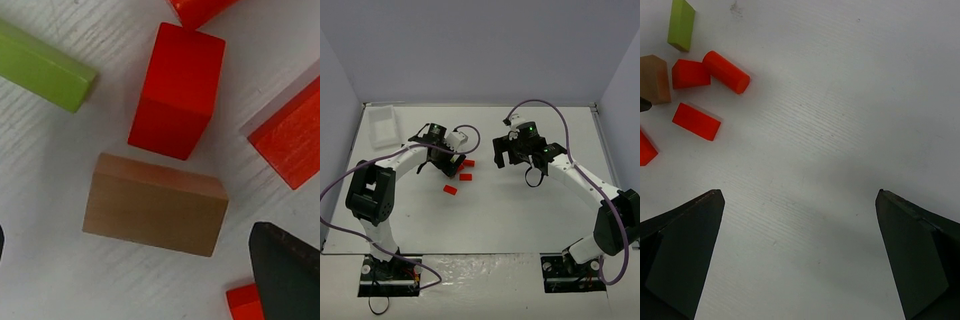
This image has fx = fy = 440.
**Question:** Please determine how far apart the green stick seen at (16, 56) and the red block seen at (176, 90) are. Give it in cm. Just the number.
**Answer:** 5.3

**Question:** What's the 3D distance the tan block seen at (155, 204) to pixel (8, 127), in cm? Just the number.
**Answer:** 6.6

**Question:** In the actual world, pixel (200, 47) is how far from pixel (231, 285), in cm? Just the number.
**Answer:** 10.4

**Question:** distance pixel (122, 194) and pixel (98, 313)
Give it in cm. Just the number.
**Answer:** 7.4

